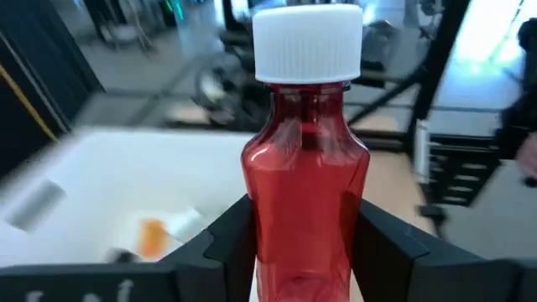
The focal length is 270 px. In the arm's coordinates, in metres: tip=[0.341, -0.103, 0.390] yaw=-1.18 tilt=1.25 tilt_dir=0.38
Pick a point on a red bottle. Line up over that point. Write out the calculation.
Red bottle: pixel (306, 168)
Going straight down, the gripper lands at: (295, 201)
Gap right in the image ~ 0.000 m
Gap up in the image ~ -0.016 m (as if seen from straight overhead; perspective puts the point's pixel above the landing spot)
Image right, in the arm's axes = (cos(yaw), sin(yaw)) = (cos(-1.18), sin(-1.18)) = (0.381, -0.925)
Image up, in the arm's axes = (-sin(yaw), cos(yaw)) = (0.925, 0.381)
Move = gap right * image right + gap up * image up = 0.000 * (0.381, -0.925) + (-0.016) * (0.925, 0.381) = (-0.015, -0.006) m
Goal = tip + move = (0.341, -0.103) + (-0.015, -0.006) = (0.326, -0.109) m
Distance to move = sqrt((-0.015)**2 + (-0.006)**2) = 0.016 m
Lined up before the move (within 0.02 m)? 0.016 < 0.02, so yes
